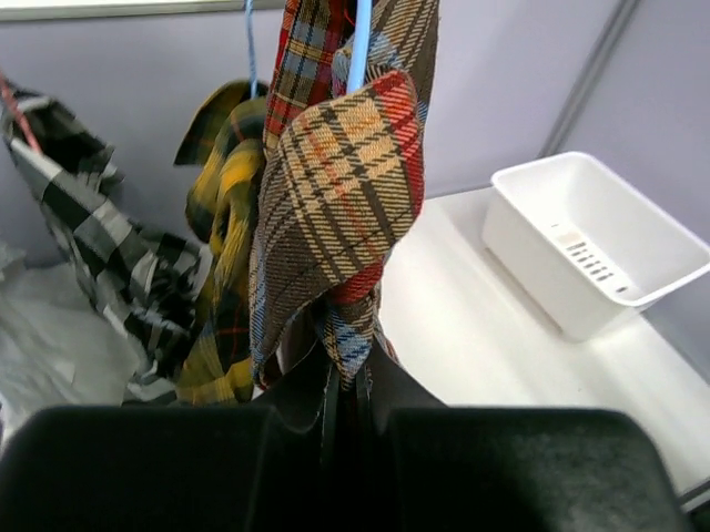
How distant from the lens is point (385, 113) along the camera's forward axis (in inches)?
3.18

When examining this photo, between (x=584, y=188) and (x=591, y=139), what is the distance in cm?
13.0

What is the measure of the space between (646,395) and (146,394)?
788 mm

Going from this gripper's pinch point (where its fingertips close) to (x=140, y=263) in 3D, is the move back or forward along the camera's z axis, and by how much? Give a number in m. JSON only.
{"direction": "forward", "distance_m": 0.272}

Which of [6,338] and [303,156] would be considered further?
[6,338]

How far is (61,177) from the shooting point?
1.136 feet

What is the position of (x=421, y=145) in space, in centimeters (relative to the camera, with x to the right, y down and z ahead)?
(1.3, -2.4, 8.5)

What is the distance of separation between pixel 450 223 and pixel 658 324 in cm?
46.2

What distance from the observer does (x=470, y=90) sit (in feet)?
2.825

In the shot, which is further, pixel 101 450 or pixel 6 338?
pixel 6 338

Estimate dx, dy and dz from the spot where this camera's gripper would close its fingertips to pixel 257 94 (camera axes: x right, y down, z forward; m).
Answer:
(-0.090, -0.182, 0.250)

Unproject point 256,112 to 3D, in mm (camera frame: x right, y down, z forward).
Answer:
(-89, -140, 382)

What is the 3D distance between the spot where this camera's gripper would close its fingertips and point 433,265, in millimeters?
754

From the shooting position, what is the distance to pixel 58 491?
0.030 m

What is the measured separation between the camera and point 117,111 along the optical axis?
621 mm

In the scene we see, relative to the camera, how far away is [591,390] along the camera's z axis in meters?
0.741

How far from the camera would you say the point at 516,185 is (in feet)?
2.975

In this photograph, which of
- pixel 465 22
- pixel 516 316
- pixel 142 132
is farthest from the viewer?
pixel 516 316

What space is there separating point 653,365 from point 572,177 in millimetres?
415

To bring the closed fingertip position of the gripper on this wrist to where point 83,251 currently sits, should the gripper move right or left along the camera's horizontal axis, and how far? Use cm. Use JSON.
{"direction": "left", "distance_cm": 22.5}

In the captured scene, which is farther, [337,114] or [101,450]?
[337,114]

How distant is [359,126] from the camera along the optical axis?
80 mm

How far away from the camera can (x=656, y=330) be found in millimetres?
848

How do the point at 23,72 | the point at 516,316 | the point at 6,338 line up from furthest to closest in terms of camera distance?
the point at 516,316
the point at 23,72
the point at 6,338

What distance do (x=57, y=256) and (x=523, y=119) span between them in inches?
39.28

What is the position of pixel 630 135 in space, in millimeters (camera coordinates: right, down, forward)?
(566, -278, 884)

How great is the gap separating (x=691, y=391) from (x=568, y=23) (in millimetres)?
720
